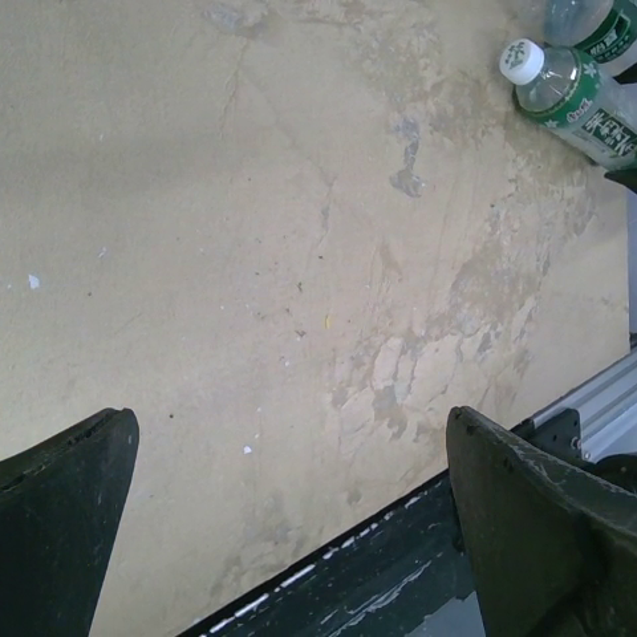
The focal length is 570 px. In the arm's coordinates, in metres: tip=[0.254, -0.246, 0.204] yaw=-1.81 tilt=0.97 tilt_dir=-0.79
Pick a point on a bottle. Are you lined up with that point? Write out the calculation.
Bottle: at (573, 100)
Spot straight below the gripper: (79, 348)
Gap right in the image ≈ 0.367 m
Gap up in the image ≈ 0.187 m
Image right, in the arm's axes = (cos(yaw), sin(yaw)) = (cos(-1.81), sin(-1.81)) = (-0.237, -0.972)
Image up, in the arm's axes = (-sin(yaw), cos(yaw)) = (0.972, -0.237)
Move = gap right × image right + gap up × image up = 0.367 × (-0.237, -0.972) + 0.187 × (0.972, -0.237) = (0.095, -0.401) m
New position = tip + move = (0.254, -0.246) + (0.095, -0.401) = (0.349, -0.647) m
Length of the move = √(0.095² + (-0.401)²) = 0.412 m
Lined up (within 0.02 m)? 0.412 ≥ 0.02, so no
